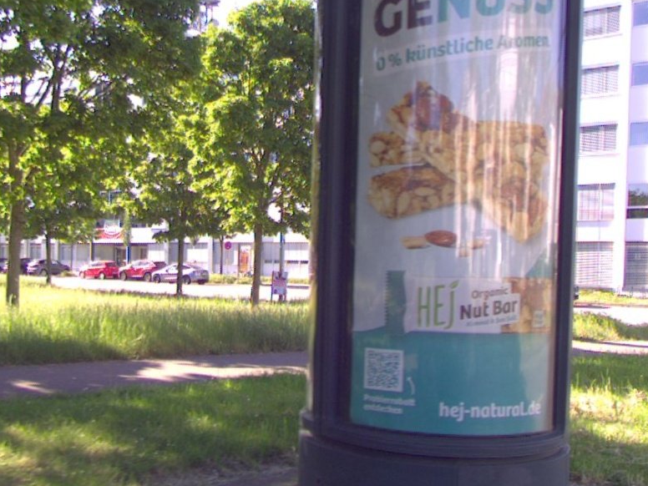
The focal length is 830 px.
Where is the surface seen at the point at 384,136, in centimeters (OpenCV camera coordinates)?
(30, -52, 429)

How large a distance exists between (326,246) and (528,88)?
1.26 meters

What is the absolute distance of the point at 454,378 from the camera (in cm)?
421

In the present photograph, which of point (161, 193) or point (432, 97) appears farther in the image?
point (161, 193)

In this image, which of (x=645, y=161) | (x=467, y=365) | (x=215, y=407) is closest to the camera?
(x=467, y=365)

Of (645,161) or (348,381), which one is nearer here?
(348,381)

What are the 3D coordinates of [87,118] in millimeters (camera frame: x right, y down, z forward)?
(-4385, -2211, 15095)

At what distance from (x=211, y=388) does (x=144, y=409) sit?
109 cm

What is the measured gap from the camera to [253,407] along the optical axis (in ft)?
22.3

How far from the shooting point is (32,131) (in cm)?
1526

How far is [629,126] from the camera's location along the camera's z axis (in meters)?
52.9

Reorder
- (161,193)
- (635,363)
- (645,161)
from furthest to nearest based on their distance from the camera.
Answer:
(645,161) > (161,193) > (635,363)

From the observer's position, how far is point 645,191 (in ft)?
188

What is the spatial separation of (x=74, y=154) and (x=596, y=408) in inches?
506

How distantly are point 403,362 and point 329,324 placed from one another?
465mm

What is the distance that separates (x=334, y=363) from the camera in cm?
444

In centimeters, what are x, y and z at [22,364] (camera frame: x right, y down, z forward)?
(-359, 139, 950)

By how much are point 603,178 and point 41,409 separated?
51.2m

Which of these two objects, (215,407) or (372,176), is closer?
(372,176)

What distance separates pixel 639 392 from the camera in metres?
8.28

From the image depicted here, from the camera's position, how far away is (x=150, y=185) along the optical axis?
31.1m

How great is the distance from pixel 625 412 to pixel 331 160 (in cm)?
430

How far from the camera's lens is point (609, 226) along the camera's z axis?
176ft
